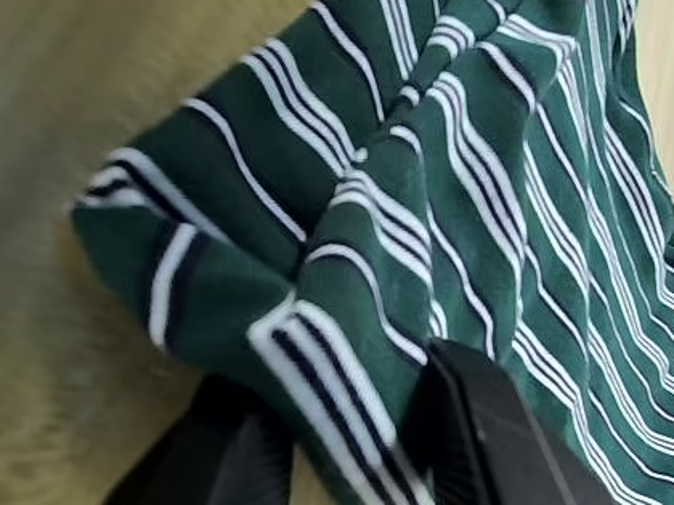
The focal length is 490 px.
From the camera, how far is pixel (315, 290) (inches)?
3.0 inches
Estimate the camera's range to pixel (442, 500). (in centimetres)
7.1 centimetres
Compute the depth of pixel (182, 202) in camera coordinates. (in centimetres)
8.3 centimetres
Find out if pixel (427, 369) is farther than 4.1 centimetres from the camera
Yes
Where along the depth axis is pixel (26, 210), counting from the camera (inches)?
3.2 inches
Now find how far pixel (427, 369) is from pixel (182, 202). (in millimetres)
50 millimetres
